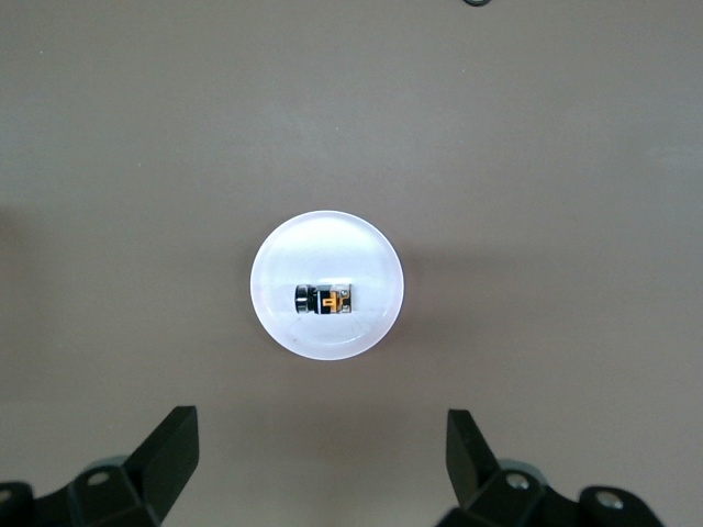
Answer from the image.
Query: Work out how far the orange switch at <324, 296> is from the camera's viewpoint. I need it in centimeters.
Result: ~49.3 centimeters.
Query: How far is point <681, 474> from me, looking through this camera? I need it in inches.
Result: ~21.9 inches.
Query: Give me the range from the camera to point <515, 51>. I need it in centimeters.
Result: ~48.9 centimeters.
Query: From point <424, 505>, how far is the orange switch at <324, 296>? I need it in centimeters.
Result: ~32.1 centimeters.
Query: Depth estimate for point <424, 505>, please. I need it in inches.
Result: ~22.2 inches.
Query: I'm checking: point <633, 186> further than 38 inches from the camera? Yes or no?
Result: No.
